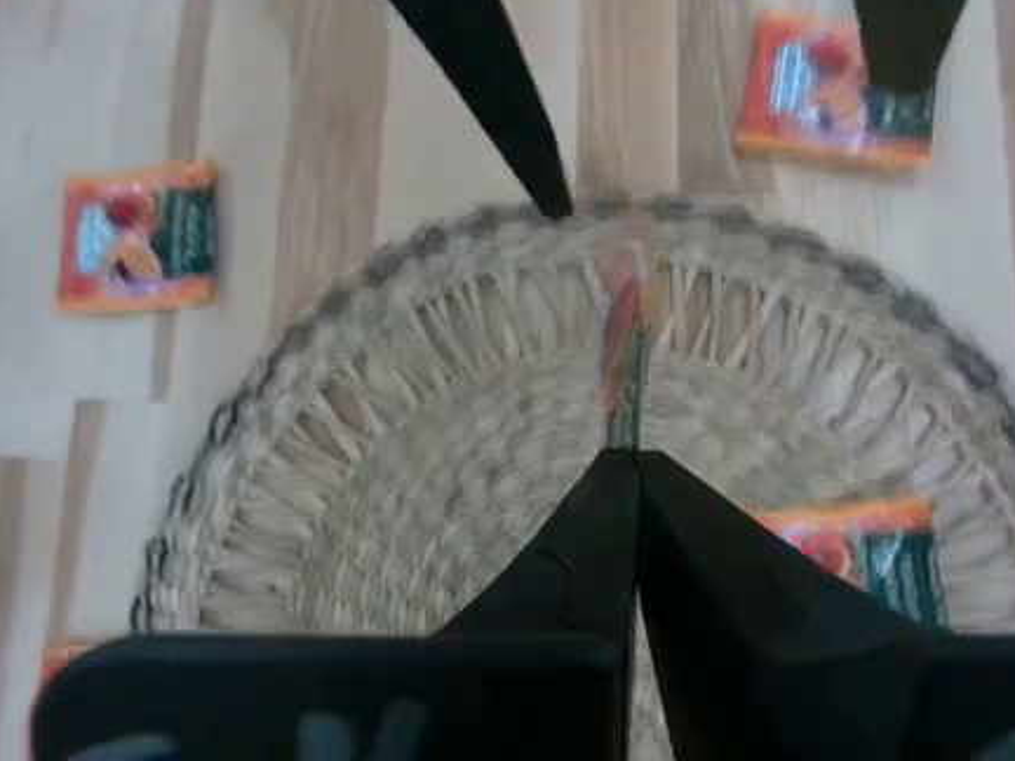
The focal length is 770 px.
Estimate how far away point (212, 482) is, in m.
0.33
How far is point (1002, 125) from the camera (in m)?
0.31
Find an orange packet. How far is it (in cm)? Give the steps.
Location: (142, 212)
Edge pixels: (136, 172), (136, 311)
Span in pixels = 311 - 172 = 139 px
Actual span: about 6.7 cm
Depth = focal length * actual span / span in pixels = 770 * 6.7 / 139 = 37.1 cm
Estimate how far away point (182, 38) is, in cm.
36.9
